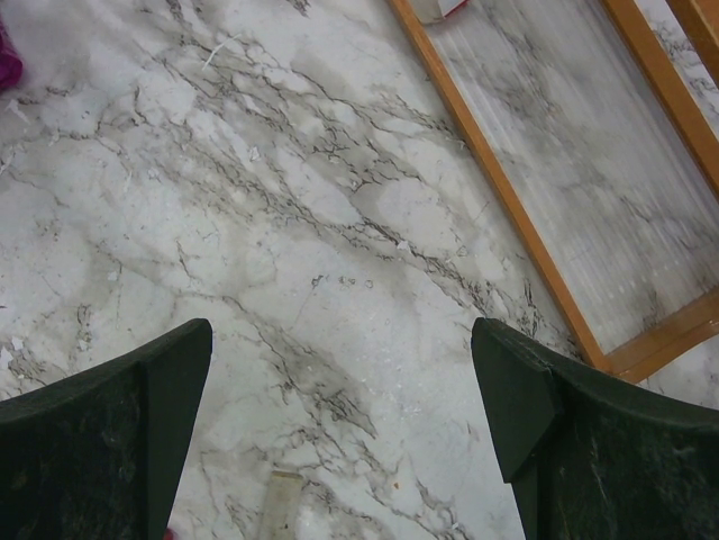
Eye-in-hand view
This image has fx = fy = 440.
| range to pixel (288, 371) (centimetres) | 29.1 |
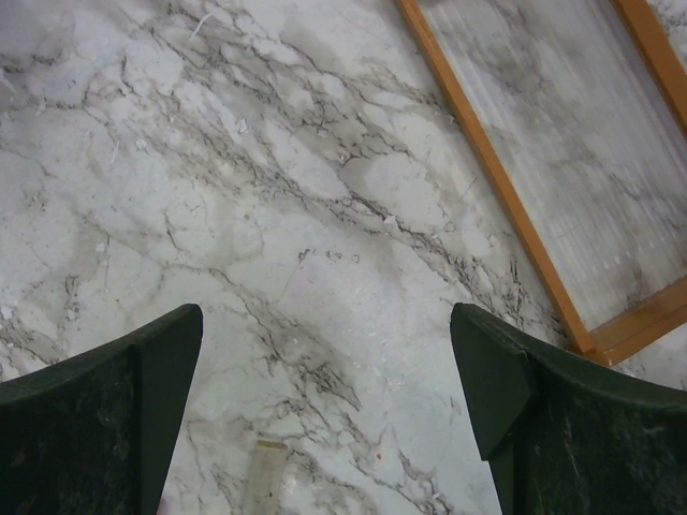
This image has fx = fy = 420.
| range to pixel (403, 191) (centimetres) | 30.4 |
